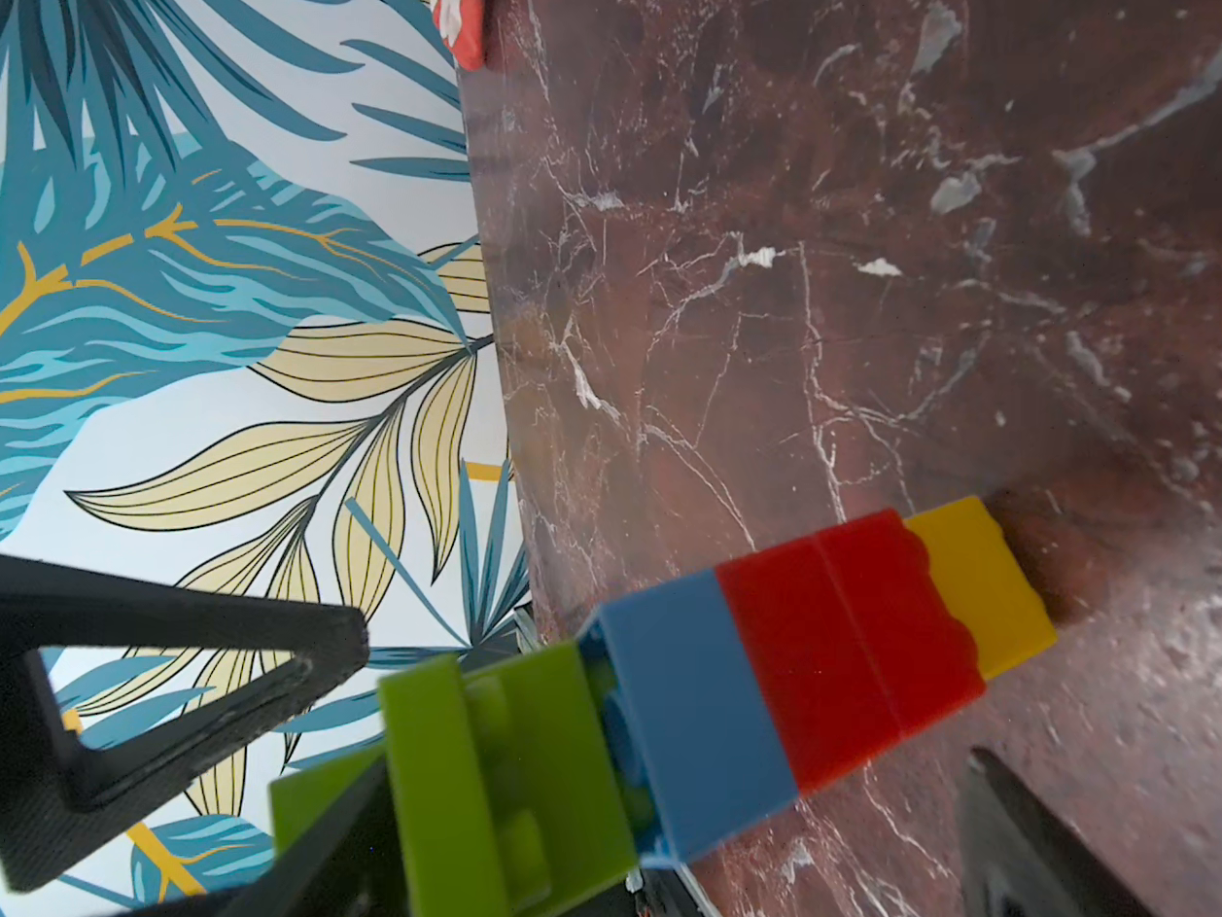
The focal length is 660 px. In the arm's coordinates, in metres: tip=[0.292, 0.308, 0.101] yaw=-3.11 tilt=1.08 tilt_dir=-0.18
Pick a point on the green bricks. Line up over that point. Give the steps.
Green bricks: pixel (502, 775)
Where the gripper would land: (1012, 637)
Offset right in the picture ≈ -0.003 m
Offset up in the picture ≈ 0.009 m (measured parallel to the ground, though from here the point appears below the landing spot)
Picture right, in the arm's axes = (cos(yaw), sin(yaw)) = (cos(-3.11), sin(-3.11)) = (-1.000, -0.032)
Picture up, in the arm's axes = (-sin(yaw), cos(yaw)) = (0.032, -1.000)
Move = offset right · picture right + offset up · picture up = -0.003 · (-1.000, -0.032) + 0.009 · (0.032, -1.000) = (0.003, -0.009) m
New position = tip + move = (0.292, 0.308) + (0.003, -0.009) = (0.295, 0.299) m
Length of the move = √(0.003² + (-0.009)²) = 0.009 m
Lined up already (within 0.02 m)? 0.009 < 0.02, so yes
